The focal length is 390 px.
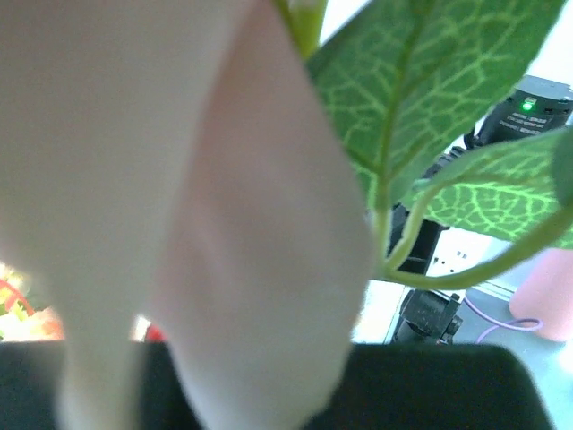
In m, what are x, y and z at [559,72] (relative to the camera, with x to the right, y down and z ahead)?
(0.468, -0.246, 0.690)

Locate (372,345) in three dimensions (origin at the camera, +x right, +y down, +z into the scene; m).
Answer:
(0.008, 0.012, 0.035)

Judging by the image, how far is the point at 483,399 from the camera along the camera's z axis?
0.03 m

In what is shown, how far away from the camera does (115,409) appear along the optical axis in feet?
0.10

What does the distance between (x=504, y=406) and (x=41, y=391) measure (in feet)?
0.12

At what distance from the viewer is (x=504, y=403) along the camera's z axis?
0.03 m

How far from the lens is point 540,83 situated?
1.118ft

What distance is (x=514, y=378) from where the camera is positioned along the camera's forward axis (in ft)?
0.11

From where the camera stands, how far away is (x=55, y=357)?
1.24 inches

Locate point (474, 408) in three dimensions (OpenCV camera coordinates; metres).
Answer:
(0.015, 0.016, 0.031)

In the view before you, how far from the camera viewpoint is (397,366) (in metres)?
0.03

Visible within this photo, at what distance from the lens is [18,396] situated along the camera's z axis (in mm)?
29

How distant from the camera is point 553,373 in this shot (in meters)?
0.64
